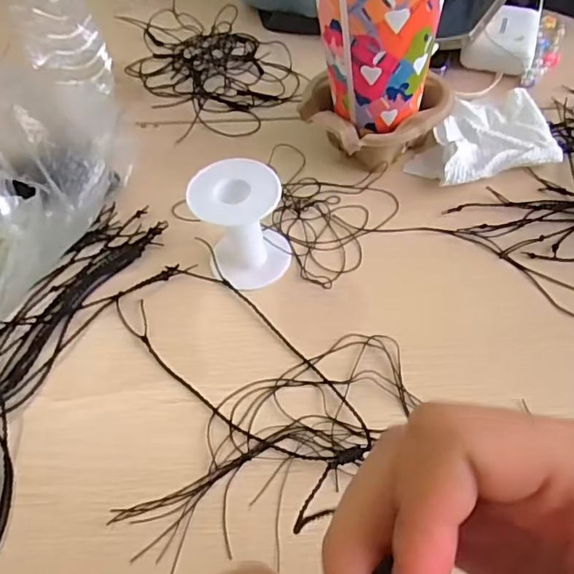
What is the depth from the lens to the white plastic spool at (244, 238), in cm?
35.6
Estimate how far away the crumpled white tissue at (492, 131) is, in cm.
44.5
